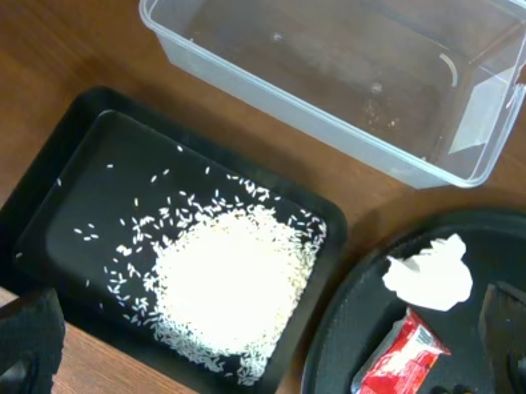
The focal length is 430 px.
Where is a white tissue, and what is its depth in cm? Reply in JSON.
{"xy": [429, 280], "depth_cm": 38.0}
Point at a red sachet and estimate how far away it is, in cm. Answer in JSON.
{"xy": [394, 372], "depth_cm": 38.3}
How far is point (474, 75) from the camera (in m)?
0.457
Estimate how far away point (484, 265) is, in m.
0.426
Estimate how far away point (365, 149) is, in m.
0.389
